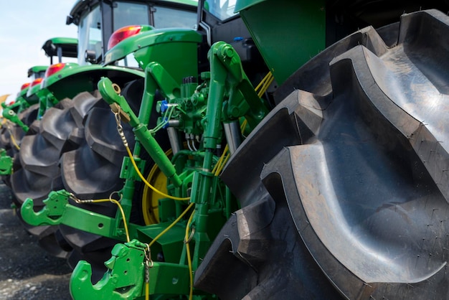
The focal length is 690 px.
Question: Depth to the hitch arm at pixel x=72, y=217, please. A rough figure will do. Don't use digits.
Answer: eleven feet

